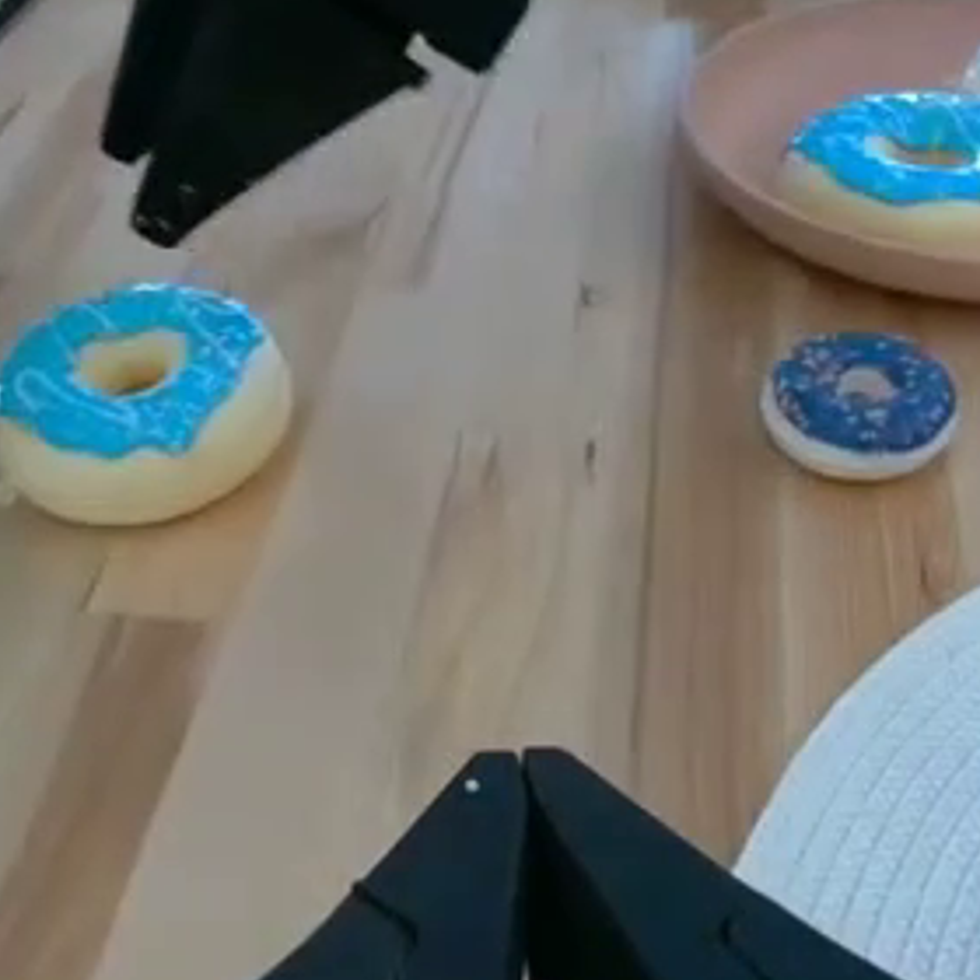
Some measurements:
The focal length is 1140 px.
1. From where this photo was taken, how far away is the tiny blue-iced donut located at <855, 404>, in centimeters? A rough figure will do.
29
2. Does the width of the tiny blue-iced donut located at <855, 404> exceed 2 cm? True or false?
true
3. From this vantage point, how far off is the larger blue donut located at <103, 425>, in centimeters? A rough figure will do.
28
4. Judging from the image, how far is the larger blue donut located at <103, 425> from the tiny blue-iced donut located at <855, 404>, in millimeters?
191
